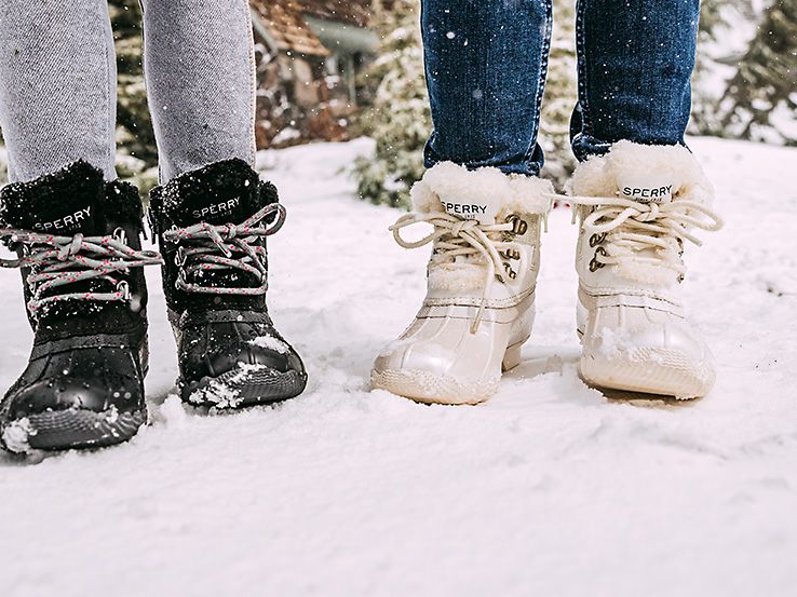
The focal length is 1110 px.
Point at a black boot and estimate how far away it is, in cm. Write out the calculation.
Location: (77, 310)
Edges: (77, 163), (77, 446)
Apparent size = 446 - 163 = 283 px
Real size ~ 17.1 cm
Distance from the camera = focal length * real size / apparent size = 1110 * 17.1 / 283 = 67.1 cm
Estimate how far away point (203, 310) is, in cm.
71.2
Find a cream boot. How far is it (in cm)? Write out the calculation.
Location: (640, 269)
Edges: (634, 144), (645, 392)
Apparent size = sqrt((645 - 634)**2 + (392 - 144)**2) = 248 px
Real size ~ 16.4 cm
Distance from the camera = focal length * real size / apparent size = 1110 * 16.4 / 248 = 73.4 cm
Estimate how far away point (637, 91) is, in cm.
75.3
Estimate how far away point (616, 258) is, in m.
0.733
